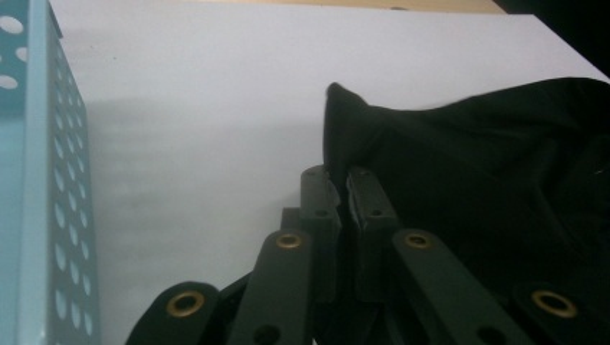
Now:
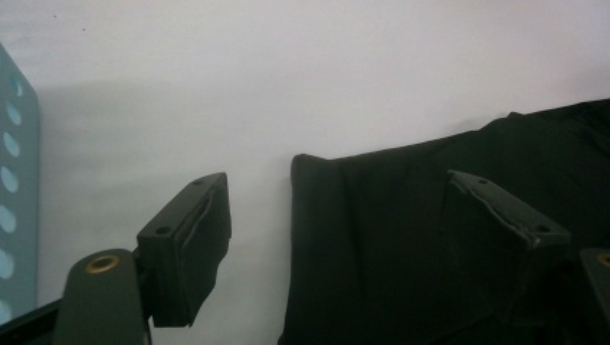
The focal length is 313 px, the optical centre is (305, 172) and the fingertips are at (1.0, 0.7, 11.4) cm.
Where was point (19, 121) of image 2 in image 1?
[81, 124]
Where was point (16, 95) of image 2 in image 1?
[78, 106]
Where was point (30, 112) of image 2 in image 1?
[84, 119]
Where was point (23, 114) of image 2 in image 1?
[81, 119]
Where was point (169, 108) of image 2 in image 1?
[183, 119]
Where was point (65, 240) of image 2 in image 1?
[111, 212]
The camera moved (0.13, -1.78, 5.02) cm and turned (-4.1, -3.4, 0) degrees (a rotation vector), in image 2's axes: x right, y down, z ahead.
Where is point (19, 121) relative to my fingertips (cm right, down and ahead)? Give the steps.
Match in image 1: (81, 124)
Lens distortion: small
Without the rotation = (81, 124) rotated by (4.1, 3.4, 0) degrees = (105, 103)
Disparity in x = 105 − 19 = 86 px
Pixels from centre = 105 − 305 = -200 px
Depth = (focal length × move right − pixels from centre × move ahead) ÷ disparity = (313 × 0.13 − (-200) × 5.02) ÷ 86 = (40.69 − (-1004)) ÷ 86 = 1044.69 ÷ 86 = 12.1 cm
Right of the camera = (x − centre x) × depth ÷ focal length = (19 − 305) × 12.1 ÷ 313 = -11.1 cm
Down from the camera = (y − centre y) × depth ÷ focal length = (121 − 172) × 12.1 ÷ 313 = -2.0 cm
From the fingertips = (right, down, depth) − fingertips = (-11.1, -2.0, 12.1) − (1.0, 0.7, 11.4) = (-12.1, -2.7, 0.7) cm
If I closed now, would that point be between the fingertips? no
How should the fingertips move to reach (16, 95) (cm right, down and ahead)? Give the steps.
Match in image 1: (78, 106)
Lens distortion: small
Without the rotation = (78, 106) rotated by (4.1, 3.4, 0) degrees = (102, 85)
Disparity in x = 102 − 16 = 86 px
Pixels from centre = 102 − 305 = -203 px
Depth = (focal length × move right − pixels from centre × move ahead) ÷ disparity = (313 × 0.13 − (-203) × 5.02) ÷ 86 = (40.69 − (-1019.06)) ÷ 86 = 1059.75 ÷ 86 = 12.3 cm
Right of the camera ≈ -11.5 cm
Down from the camera ≈ -3.1 cm
From the fingertips = (right, down, depth) − fingertips = (-11.5, -3.1, 12.3) − (1.0, 0.7, 11.4) = (-12.5, -3.8, 0.9) cm
If I closed now, would that point be between the fingertips? no
